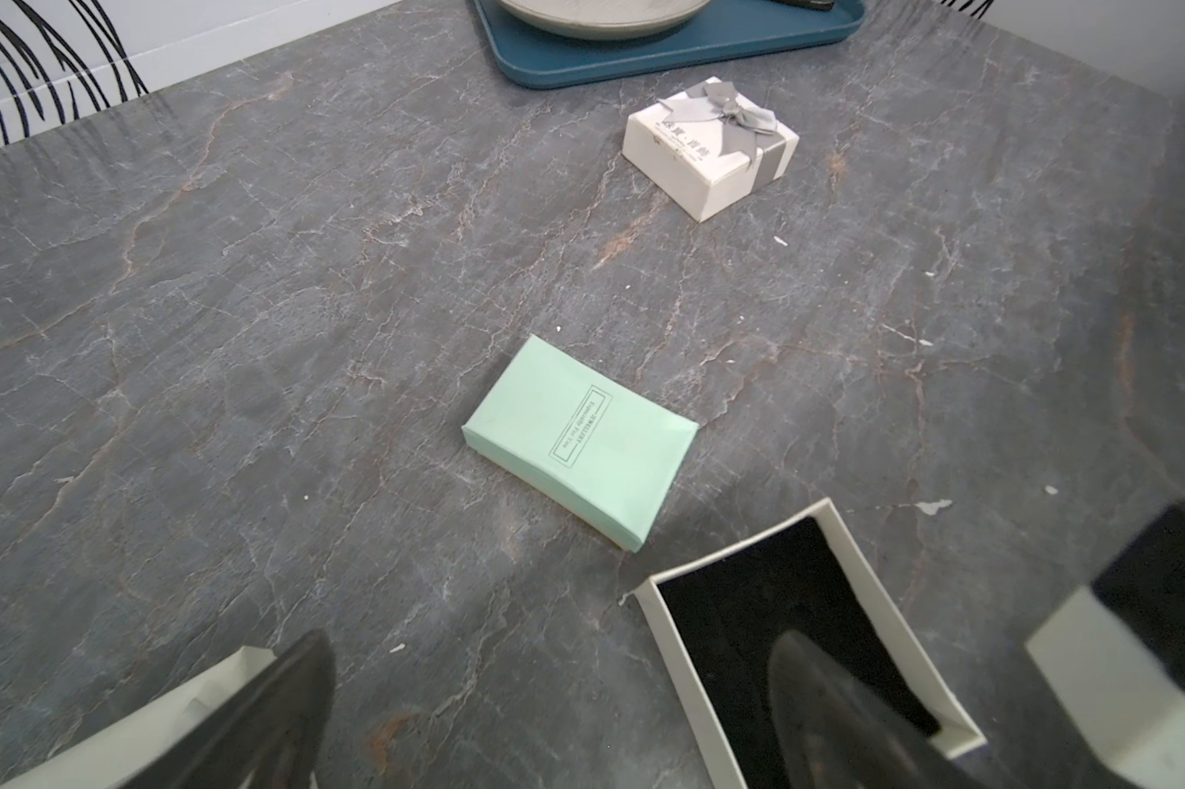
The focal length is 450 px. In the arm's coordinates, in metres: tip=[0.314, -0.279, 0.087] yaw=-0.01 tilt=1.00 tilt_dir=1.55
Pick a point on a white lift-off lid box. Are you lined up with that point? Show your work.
White lift-off lid box: pixel (959, 737)
Where the gripper would land, going straight down: (552, 656)
Gap right in the image ~ 0.122 m
Gap up in the image ~ -0.021 m
Image right, in the arm's axes = (cos(yaw), sin(yaw)) = (cos(-0.01), sin(-0.01)) = (1.000, -0.010)
Image up, in the arm's axes = (-sin(yaw), cos(yaw)) = (0.010, 1.000)
Move = gap right * image right + gap up * image up = 0.122 * (1.000, -0.010) + (-0.021) * (0.010, 1.000) = (0.122, -0.022) m
Target = tip + move = (0.314, -0.279) + (0.122, -0.022) = (0.436, -0.301) m
Distance to move = sqrt(0.122**2 + (-0.022)**2) = 0.124 m
Lined up (within 0.02 m)? 0.124 >= 0.02, so no
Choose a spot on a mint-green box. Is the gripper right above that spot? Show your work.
Mint-green box: pixel (587, 441)
Where the gripper would land, going straight down: (552, 656)
Gap right in the image ~ 0.013 m
Gap up in the image ~ 0.068 m
Image right, in the arm's axes = (cos(yaw), sin(yaw)) = (cos(-0.01), sin(-0.01)) = (1.000, -0.010)
Image up, in the arm's axes = (-sin(yaw), cos(yaw)) = (0.010, 1.000)
Move = gap right * image right + gap up * image up = 0.013 * (1.000, -0.010) + 0.068 * (0.010, 1.000) = (0.014, 0.068) m
Target = tip + move = (0.314, -0.279) + (0.014, 0.068) = (0.328, -0.211) m
Distance to move = sqrt(0.014**2 + 0.068**2) = 0.069 m
Lined up (within 0.02 m)? 0.069 >= 0.02, so no
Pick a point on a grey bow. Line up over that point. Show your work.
Grey bow: pixel (713, 96)
Where the gripper would land, going straight down: (552, 656)
Gap right in the image ~ 0.101 m
Gap up in the image ~ 0.288 m
Image right, in the arm's axes = (cos(yaw), sin(yaw)) = (cos(-0.01), sin(-0.01)) = (1.000, -0.010)
Image up, in the arm's axes = (-sin(yaw), cos(yaw)) = (0.010, 1.000)
Move = gap right * image right + gap up * image up = 0.101 * (1.000, -0.010) + 0.288 * (0.010, 1.000) = (0.104, 0.287) m
Target = tip + move = (0.314, -0.279) + (0.104, 0.287) = (0.418, 0.008) m
Distance to move = sqrt(0.104**2 + 0.287**2) = 0.305 m
Already lined up (within 0.02 m)? 0.305 >= 0.02, so no
